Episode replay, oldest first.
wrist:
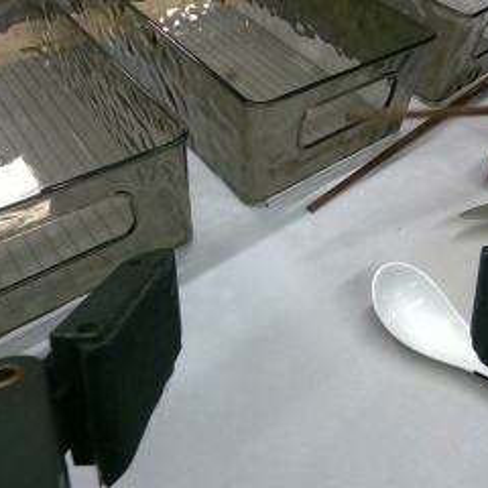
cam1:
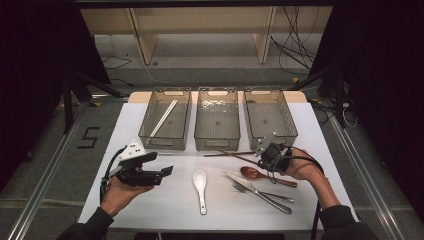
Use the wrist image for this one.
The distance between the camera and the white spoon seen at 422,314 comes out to 23.4 cm.
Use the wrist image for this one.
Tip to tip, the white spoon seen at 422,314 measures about 6.9 cm.
